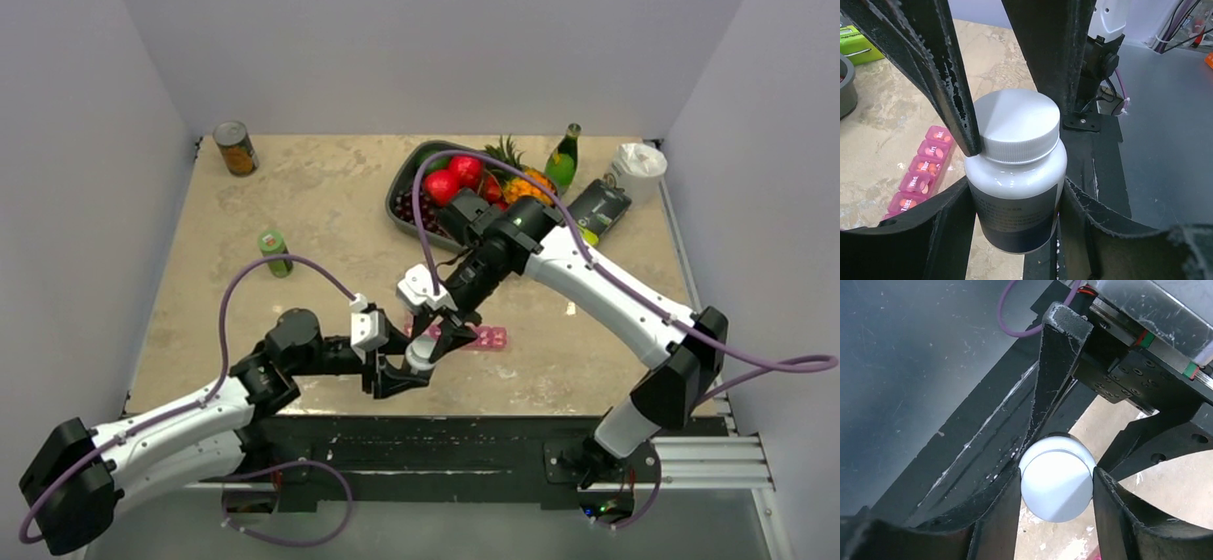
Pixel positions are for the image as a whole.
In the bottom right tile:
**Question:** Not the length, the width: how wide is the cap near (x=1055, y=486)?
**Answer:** Approximately 37 mm.

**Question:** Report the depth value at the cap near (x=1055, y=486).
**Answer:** Approximately 138 mm.

